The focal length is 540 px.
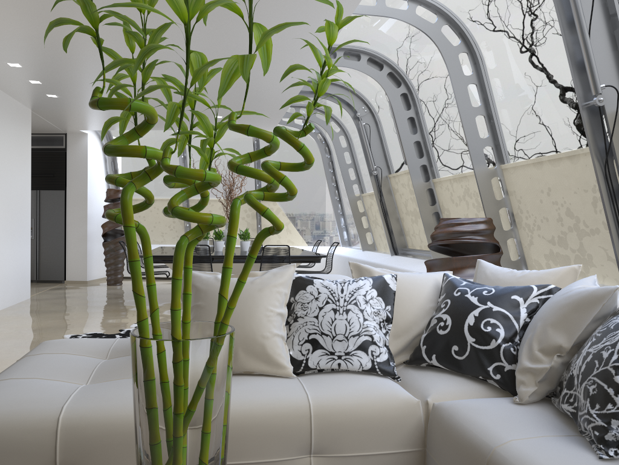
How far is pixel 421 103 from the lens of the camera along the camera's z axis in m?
6.34

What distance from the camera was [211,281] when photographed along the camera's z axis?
101 inches

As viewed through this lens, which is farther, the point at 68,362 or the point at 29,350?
the point at 29,350

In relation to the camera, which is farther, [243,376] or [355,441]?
[243,376]

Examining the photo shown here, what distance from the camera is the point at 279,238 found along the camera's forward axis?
1157 cm

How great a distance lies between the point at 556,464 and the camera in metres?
1.52

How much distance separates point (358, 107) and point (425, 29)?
3.00 metres

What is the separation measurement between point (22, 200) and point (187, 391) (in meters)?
8.06

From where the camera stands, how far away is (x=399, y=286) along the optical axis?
108 inches

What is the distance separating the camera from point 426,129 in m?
6.41

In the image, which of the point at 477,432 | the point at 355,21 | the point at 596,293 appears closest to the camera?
the point at 477,432

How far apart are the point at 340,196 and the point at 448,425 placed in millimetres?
9330

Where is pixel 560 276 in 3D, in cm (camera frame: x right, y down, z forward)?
(121, 21, 260)

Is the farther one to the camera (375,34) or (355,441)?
(375,34)

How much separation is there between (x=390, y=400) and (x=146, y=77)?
1611mm

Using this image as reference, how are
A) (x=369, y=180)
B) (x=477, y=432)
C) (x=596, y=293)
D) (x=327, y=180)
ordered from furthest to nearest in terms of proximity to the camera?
1. (x=327, y=180)
2. (x=369, y=180)
3. (x=596, y=293)
4. (x=477, y=432)

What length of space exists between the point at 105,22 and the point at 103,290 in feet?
19.1

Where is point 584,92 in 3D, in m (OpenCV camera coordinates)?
(1.76, -0.90, 3.43)

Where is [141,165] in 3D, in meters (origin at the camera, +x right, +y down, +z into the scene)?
(-3.55, -1.41, 11.35)

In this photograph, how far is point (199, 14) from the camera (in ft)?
2.75

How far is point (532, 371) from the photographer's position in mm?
2024

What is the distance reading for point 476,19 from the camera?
4.66 m

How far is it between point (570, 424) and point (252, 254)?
1.44m
